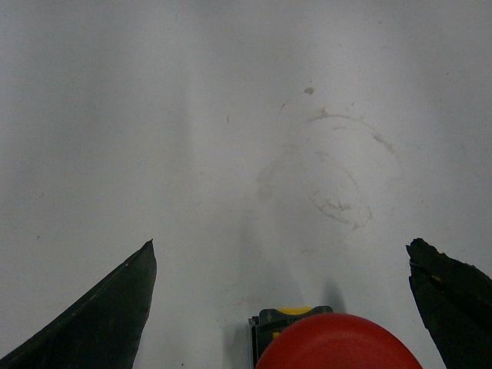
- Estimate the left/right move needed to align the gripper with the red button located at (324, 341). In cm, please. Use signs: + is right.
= 0.7
